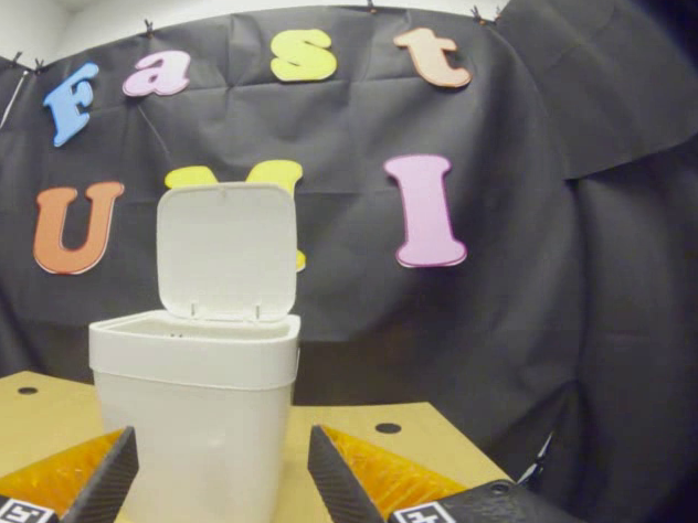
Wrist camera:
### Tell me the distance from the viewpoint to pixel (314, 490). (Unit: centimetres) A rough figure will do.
43 centimetres

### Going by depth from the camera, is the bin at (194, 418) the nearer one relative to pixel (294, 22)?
yes

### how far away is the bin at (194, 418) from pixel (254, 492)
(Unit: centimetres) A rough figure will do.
11 centimetres

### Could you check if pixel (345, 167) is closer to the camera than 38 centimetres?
no

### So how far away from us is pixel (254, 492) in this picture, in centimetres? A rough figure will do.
27 centimetres

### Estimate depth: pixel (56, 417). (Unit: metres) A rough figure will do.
0.46 metres

